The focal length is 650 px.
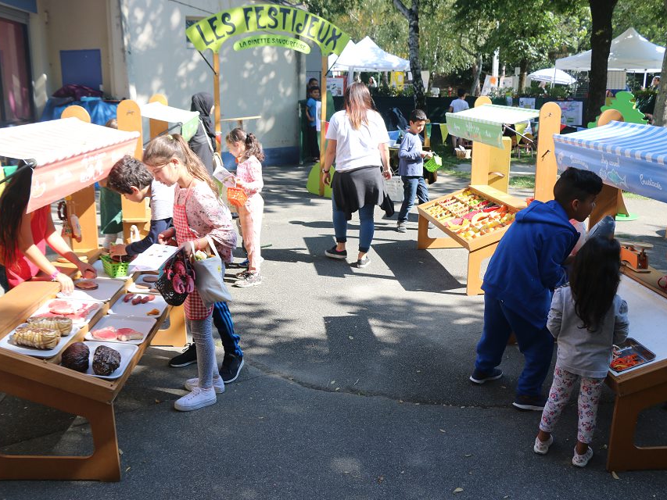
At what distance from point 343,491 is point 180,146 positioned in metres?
2.43

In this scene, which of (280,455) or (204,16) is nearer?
(280,455)

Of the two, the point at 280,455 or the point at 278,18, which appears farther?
the point at 278,18

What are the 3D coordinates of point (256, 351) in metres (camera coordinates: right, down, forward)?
(-0.66, 0.87, 5.54)

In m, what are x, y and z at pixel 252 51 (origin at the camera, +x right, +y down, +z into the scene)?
(-1.91, -4.65, 15.30)

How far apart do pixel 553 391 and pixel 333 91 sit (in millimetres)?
27641

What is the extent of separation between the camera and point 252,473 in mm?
3785

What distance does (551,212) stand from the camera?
417cm

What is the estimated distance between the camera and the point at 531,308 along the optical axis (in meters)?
4.29

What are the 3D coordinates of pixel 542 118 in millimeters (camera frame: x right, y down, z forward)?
(1945, -1227, 6094)

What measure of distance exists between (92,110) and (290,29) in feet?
13.3

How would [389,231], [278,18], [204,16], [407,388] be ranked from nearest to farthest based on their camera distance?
[407,388]
[389,231]
[278,18]
[204,16]

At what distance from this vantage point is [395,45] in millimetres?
45550

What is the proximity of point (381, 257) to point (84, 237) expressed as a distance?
12.3 ft

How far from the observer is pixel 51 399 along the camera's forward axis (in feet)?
11.6

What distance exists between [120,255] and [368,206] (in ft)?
10.2

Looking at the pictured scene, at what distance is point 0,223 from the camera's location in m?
4.16

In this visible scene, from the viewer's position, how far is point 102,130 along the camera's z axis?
16.6ft

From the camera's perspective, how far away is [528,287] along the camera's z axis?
4.26 meters

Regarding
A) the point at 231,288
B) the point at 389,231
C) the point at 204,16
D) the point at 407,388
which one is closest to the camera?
the point at 407,388

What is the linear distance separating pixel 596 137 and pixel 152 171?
3.40 meters

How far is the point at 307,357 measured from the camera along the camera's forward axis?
5444 mm
